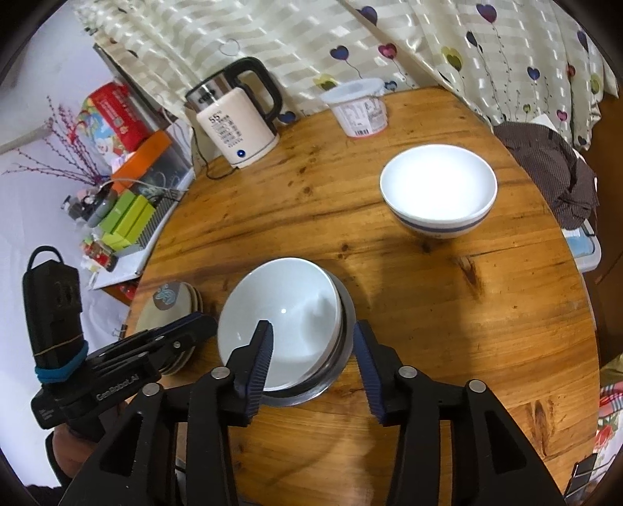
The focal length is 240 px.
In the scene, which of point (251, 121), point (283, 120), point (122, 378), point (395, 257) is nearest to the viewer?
point (122, 378)

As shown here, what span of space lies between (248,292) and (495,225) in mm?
262

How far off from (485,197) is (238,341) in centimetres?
25.9

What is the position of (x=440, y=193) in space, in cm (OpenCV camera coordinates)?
(13.5, -7.3, 21.5)

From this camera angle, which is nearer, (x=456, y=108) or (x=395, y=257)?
(x=395, y=257)

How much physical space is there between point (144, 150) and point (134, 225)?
0.257 m

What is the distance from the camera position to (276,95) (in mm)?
434

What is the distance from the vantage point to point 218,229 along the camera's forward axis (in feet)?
1.362

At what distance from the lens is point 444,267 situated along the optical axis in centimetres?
20.1

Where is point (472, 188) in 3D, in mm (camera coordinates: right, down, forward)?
(160, -74, 189)

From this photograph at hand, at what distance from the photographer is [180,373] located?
271 mm

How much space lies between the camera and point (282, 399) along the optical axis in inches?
6.30

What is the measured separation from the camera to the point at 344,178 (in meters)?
0.337

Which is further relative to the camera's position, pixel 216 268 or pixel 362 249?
pixel 216 268

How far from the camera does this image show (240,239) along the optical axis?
1.192ft

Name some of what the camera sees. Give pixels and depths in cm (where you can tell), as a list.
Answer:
- top white bowl [280,311]: 22.8 cm
- dark cloth [553,167]
- blue band [60,366]

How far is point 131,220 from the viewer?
1.862ft

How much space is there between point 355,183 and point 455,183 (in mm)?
147
